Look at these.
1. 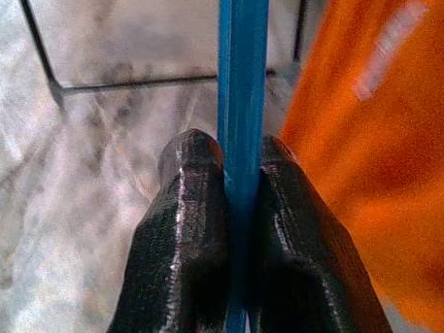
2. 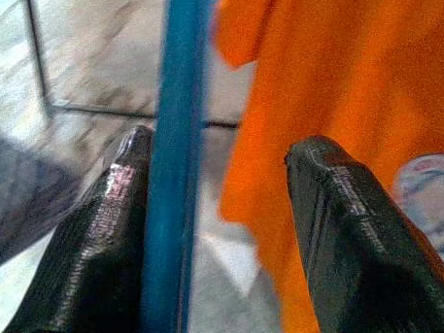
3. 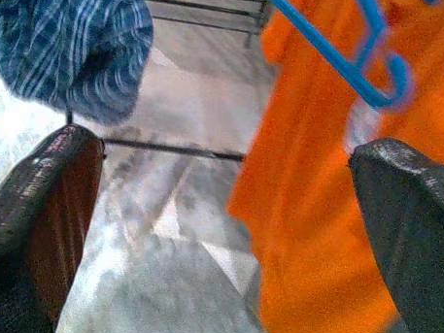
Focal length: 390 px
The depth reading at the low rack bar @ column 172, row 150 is 1029 mm.
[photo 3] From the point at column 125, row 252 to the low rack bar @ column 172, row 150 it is 307 mm.
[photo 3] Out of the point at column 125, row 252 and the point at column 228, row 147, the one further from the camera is the point at column 228, row 147.
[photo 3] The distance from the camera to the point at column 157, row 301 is 786 mm.
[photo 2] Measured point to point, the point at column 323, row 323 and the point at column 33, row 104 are 909 mm apart.
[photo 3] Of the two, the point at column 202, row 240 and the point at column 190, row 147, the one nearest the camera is the point at column 202, row 240.
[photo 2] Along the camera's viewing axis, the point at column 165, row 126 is 66 mm out.
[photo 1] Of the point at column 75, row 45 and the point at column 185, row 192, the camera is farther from the point at column 75, row 45.
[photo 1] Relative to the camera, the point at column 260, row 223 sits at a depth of 70 mm.
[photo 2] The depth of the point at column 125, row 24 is 983 mm.
